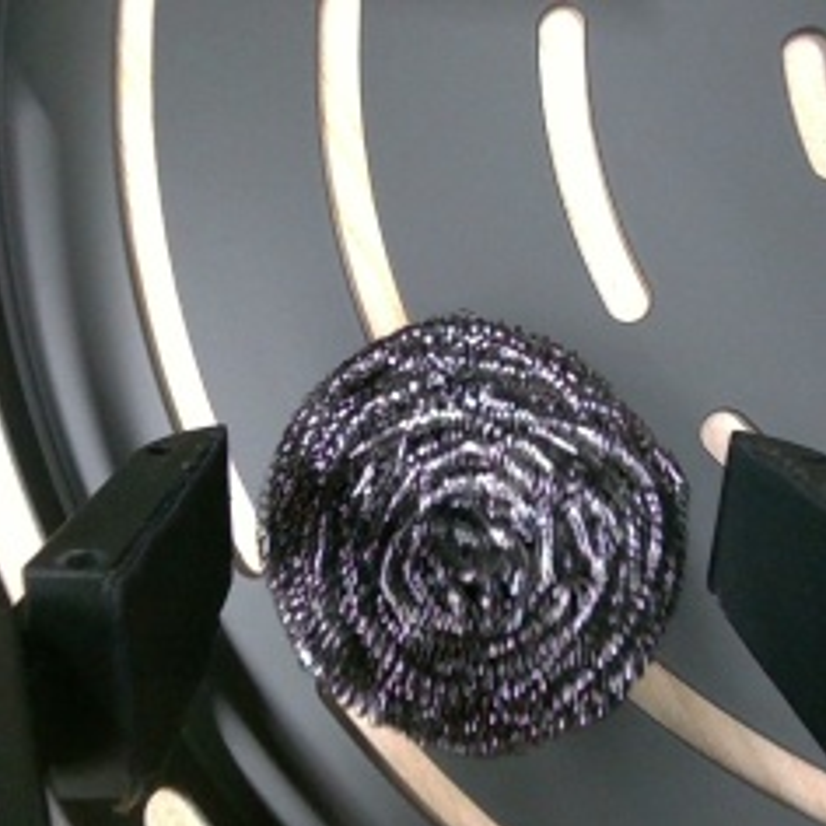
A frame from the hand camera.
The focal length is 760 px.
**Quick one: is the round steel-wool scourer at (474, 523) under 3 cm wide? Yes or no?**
no

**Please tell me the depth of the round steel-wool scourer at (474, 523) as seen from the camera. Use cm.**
9.8 cm

